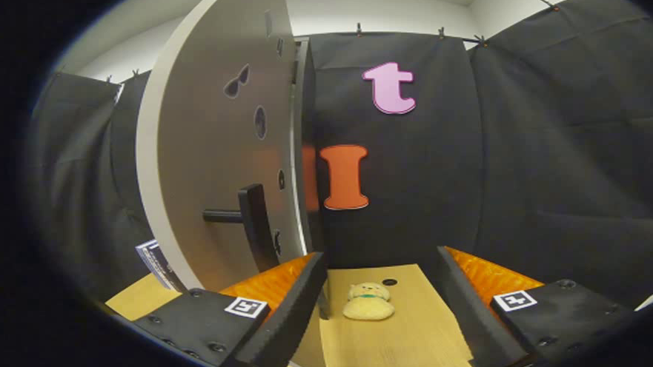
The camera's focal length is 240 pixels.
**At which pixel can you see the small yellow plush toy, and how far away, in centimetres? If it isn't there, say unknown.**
column 368, row 302, 66 centimeters

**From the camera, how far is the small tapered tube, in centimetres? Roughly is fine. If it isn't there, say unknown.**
unknown

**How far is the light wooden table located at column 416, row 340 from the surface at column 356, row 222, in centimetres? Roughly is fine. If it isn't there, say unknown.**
61 centimeters

